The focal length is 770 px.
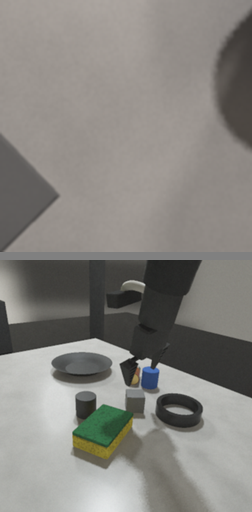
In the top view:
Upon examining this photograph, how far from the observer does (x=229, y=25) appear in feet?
0.719

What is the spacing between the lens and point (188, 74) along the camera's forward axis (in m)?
0.217

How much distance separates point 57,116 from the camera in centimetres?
20.8

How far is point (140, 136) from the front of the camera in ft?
0.707

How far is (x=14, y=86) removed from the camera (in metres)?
0.204
